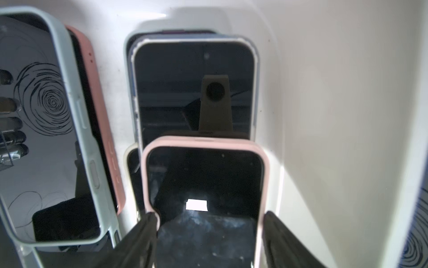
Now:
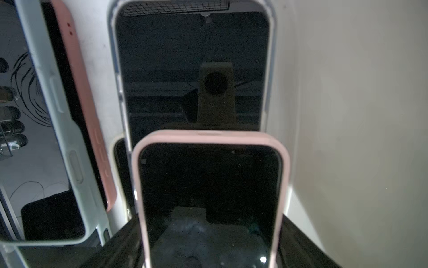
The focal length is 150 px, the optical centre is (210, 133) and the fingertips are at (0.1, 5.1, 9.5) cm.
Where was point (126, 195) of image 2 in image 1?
[136, 198]
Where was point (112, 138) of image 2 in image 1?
[124, 149]
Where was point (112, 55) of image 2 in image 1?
[129, 81]
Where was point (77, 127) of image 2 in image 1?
[95, 140]
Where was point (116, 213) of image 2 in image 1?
[124, 217]
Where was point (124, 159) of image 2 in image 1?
[137, 167]
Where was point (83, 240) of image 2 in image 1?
[98, 240]
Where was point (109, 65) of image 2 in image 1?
[124, 87]
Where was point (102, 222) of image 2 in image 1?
[114, 224]
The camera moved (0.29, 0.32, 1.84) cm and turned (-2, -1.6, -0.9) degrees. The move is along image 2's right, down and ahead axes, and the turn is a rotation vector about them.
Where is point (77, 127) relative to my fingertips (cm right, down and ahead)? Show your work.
In image 1: (95, 140)
Lens distortion: small
Corrected for the turn = (95, 140) rotated by (2, 1.6, 0.9) degrees = (102, 133)
Shift in x = 102 - 77 = 25 px
Pixels from centre = 102 - 210 = -108 px
Depth = (focal length * move right - pixels from centre * move ahead) / shift = (150 * 0.29 - (-108) * 1.84) / 25 = (43.5 - (-198.72)) / 25 = 242.22 / 25 = 9.7 cm
Right of the camera = (x - centre x) * depth / focal length = (77 - 210) * 9.7 / 150 = -8.6 cm
Down from the camera = (y - centre y) * depth / focal length = (127 - 133) * 9.7 / 150 = -0.4 cm
From the fingertips = (right, down, depth) - fingertips = (-8.6, -0.4, 9.7) - (0.1, 5.1, 9.5) = (-8.7, -5.5, 0.2) cm
Between the fingers? no
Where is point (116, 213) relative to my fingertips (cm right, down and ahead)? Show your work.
In image 1: (124, 217)
Lens distortion: small
Corrected for the turn = (124, 217) rotated by (2, 1.6, 0.9) degrees = (130, 208)
Shift in x = 130 - 116 = 14 px
Pixels from centre = 130 - 210 = -80 px
Depth = (focal length * move right - pixels from centre * move ahead) / shift = (150 * 0.29 - (-80) * 1.84) / 14 = (43.5 - (-147.2)) / 14 = 190.7 / 14 = 13.6 cm
Right of the camera: about -8.5 cm
Down from the camera: about 6.7 cm
From the fingertips = (right, down, depth) - fingertips = (-8.5, 6.7, 13.6) - (0.1, 5.1, 9.5) = (-8.6, 1.6, 4.1) cm
Between the fingers? no
